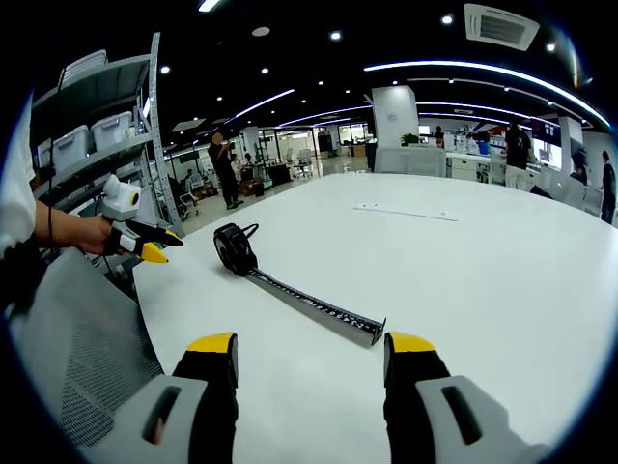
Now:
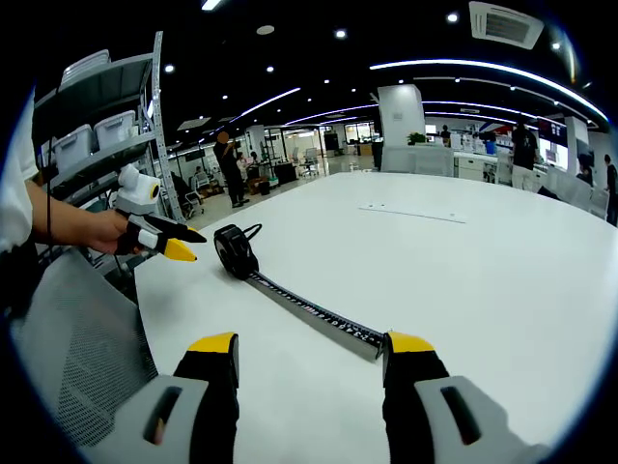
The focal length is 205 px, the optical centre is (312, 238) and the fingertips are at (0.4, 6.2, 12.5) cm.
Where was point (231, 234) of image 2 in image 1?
[231, 232]
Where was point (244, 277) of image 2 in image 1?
[244, 274]
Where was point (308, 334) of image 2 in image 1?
[307, 325]
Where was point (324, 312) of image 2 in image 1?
[322, 304]
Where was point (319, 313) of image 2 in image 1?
[317, 305]
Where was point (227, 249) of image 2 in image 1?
[227, 247]
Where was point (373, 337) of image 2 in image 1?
[368, 325]
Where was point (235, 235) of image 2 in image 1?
[234, 233]
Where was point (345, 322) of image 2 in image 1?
[342, 312]
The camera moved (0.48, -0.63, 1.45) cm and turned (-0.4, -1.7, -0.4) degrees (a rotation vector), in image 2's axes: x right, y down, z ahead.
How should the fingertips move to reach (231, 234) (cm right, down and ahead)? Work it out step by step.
Match in image 1: (231, 232)
Lens distortion: small
Without the rotation = (231, 232) rotated by (0.4, 1.7, 0.4) degrees = (238, 230)
Disparity in x = 238 - 231 = 7 px, too small to triangulate
Depth ≈ 32.3 cm
Right of the camera ≈ -13.5 cm
Down from the camera ≈ -0.8 cm
Offset = (right, down, depth) - fingertips = (-13.5, -0.8, 32.3) - (0.4, 6.2, 12.5) = (-13.9, -7.0, 19.8) cm
Between the fingers? no
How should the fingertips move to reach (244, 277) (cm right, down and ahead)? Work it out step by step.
Match in image 1: (244, 274)
Lens distortion: small
Without the rotation = (244, 274) rotated by (0.4, 1.7, 0.4) degrees = (251, 272)
Disparity in x = 251 - 244 = 7 px, too small to triangulate
Depth ≈ 32.9 cm
Right of the camera ≈ -11.4 cm
Down from the camera ≈ 6.6 cm
Offset = (right, down, depth) - fingertips = (-11.4, 6.6, 32.9) - (0.4, 6.2, 12.5) = (-11.8, 0.4, 20.4) cm
Between the fingers? no
